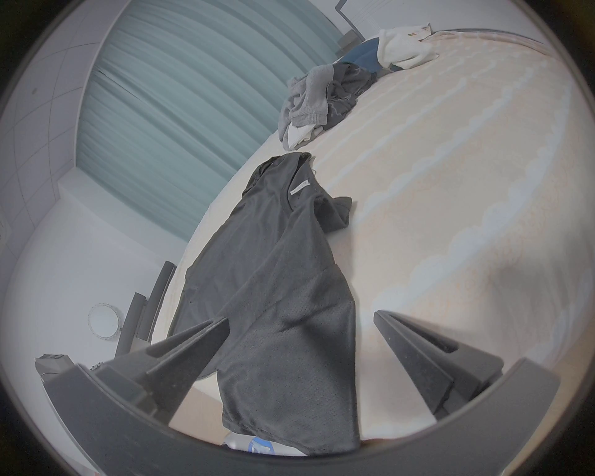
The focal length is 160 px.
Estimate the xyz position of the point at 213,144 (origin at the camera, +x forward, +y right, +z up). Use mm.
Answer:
(1407, -877, 971)

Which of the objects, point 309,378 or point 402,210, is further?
point 402,210

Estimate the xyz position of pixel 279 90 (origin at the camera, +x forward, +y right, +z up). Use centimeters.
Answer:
(110.7, -16.1, 131.2)

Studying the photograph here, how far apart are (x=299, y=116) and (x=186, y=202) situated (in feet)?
7.284

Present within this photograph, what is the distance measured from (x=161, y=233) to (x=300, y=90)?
2890 mm

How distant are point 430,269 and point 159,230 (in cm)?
308.6

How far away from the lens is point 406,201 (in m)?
0.108

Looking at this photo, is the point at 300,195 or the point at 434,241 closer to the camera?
the point at 434,241

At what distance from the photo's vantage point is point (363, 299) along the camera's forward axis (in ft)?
0.315

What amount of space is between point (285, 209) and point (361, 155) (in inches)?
4.96

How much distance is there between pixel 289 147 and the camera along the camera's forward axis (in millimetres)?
366

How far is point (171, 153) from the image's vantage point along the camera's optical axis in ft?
4.558

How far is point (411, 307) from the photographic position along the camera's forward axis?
0.073 m

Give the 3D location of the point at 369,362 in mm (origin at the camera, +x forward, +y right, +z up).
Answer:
(72, 42, -71)

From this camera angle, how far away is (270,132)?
54.43 inches

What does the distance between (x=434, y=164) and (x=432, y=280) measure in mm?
99

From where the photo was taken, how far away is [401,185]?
0.386 feet

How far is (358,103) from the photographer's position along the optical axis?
290 millimetres

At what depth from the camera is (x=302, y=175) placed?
25.3 cm

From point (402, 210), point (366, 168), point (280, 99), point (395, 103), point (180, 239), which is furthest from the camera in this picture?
point (180, 239)

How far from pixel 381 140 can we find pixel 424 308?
19.0 cm

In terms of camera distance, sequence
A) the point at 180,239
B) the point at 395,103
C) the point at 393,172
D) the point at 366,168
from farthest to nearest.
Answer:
the point at 180,239 → the point at 395,103 → the point at 366,168 → the point at 393,172

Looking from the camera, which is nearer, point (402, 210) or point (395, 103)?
point (402, 210)
